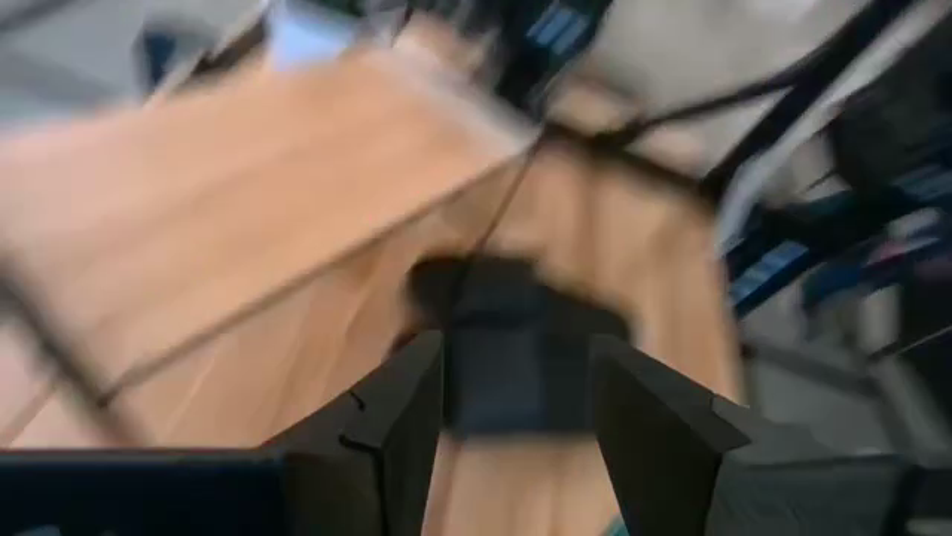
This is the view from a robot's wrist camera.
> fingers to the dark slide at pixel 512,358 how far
13.0in from the fingertips.
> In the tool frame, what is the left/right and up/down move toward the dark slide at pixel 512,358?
Move 0.7in to the right and 6.5in down.
